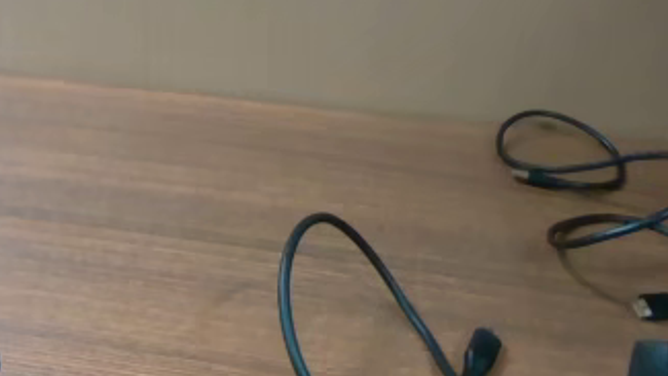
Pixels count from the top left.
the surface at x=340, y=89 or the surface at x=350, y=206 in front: the surface at x=350, y=206
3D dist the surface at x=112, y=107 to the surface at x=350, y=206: 25.5 cm
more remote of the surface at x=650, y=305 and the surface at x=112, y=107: the surface at x=112, y=107
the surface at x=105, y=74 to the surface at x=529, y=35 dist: 40.1 cm
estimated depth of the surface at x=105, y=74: 64.0 cm
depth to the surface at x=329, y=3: 58.6 cm
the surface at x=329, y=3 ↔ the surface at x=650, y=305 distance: 35.3 cm
